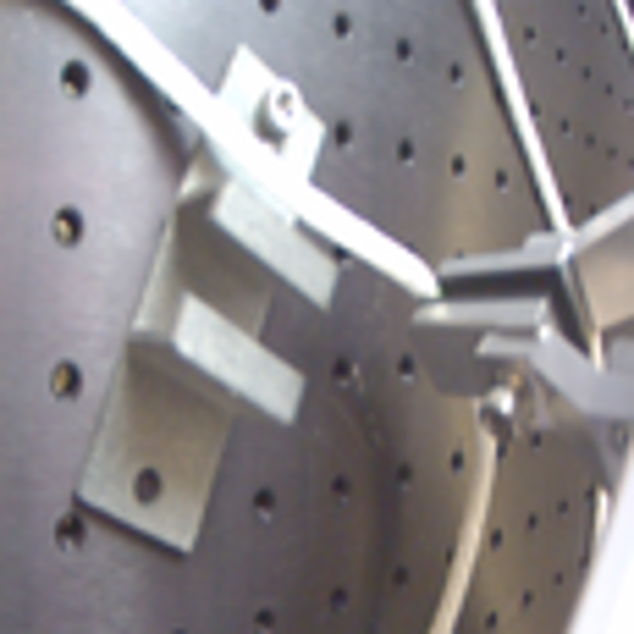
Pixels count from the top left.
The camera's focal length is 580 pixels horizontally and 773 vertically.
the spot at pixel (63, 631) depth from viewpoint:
11.2 centimeters
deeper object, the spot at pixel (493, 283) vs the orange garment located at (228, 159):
not in the image
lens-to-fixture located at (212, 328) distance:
10.5 centimeters
